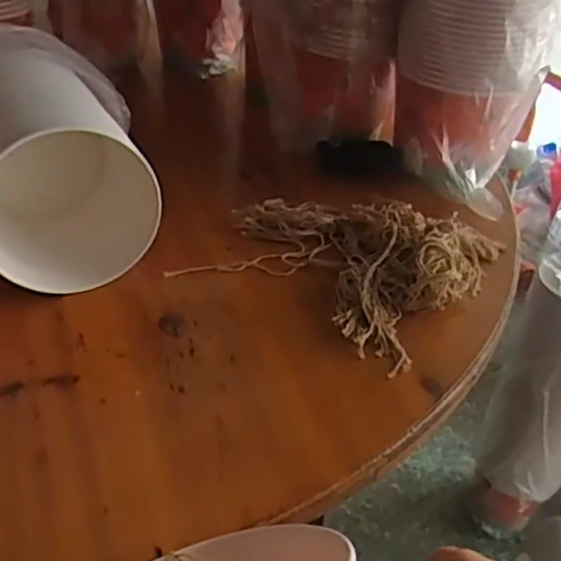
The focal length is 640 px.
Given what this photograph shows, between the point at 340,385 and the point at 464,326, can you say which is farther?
the point at 464,326

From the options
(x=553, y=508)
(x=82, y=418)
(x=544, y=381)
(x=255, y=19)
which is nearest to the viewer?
(x=82, y=418)

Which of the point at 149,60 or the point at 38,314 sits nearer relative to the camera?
the point at 38,314

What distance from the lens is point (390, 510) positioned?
4.360ft

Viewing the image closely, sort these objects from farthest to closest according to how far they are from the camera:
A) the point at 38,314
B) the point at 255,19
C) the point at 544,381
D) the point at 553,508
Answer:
the point at 553,508 → the point at 544,381 → the point at 255,19 → the point at 38,314

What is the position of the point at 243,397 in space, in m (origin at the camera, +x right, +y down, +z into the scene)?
(-0.031, 0.099, 0.533)

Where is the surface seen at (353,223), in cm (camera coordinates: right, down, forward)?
(8.4, -6.5, 74.2)

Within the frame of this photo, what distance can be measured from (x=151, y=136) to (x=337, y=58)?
474 millimetres

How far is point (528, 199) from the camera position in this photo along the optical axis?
230.7 cm

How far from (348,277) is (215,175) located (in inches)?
23.62

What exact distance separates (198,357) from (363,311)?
0.535 feet

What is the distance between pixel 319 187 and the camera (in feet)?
3.027

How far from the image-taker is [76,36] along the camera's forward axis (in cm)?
100.8

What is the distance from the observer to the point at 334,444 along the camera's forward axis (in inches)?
19.70

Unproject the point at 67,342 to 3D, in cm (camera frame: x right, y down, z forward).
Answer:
(-19.0, 5.6, 57.5)

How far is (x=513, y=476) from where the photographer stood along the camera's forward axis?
1153 millimetres

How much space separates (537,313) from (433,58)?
481 millimetres

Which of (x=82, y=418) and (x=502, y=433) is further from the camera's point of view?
(x=502, y=433)

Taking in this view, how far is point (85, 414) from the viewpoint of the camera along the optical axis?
1.657 ft

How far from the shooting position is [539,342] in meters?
1.040

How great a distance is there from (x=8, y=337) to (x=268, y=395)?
0.242 meters

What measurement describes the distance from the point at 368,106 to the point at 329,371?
0.466 m

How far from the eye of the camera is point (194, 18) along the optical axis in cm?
109.7
